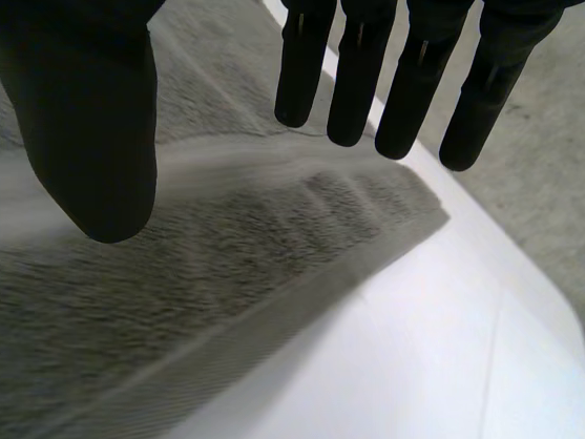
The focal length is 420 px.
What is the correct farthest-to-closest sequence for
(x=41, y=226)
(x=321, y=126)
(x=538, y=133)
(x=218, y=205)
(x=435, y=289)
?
(x=538, y=133) → (x=321, y=126) → (x=435, y=289) → (x=218, y=205) → (x=41, y=226)

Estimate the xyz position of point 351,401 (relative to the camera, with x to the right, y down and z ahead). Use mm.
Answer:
(23, 71, 160)

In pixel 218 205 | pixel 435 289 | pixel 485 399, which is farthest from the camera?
pixel 435 289

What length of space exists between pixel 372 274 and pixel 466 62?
384 millimetres

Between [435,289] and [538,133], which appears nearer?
[435,289]

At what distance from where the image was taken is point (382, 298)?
22.3 centimetres

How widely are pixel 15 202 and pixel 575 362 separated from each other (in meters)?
0.430

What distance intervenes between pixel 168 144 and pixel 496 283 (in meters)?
0.308

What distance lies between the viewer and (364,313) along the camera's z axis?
0.204 metres

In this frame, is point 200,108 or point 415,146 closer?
point 200,108

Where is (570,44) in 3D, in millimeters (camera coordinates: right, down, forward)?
(305, -192, 445)

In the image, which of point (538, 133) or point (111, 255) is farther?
point (538, 133)

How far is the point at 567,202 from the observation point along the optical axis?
1.587 feet

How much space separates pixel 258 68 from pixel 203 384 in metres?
0.249

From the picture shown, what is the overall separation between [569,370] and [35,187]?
0.400 meters

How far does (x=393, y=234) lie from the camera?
286mm

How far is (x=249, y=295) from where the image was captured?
0.536 feet

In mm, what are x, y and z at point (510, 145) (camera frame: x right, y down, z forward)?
(266, -90, 498)

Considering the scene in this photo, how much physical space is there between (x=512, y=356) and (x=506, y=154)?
0.304m

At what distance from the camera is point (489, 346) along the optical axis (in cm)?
27.0

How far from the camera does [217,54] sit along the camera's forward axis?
28.1 centimetres

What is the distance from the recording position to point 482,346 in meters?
0.262

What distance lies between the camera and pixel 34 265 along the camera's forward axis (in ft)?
0.386
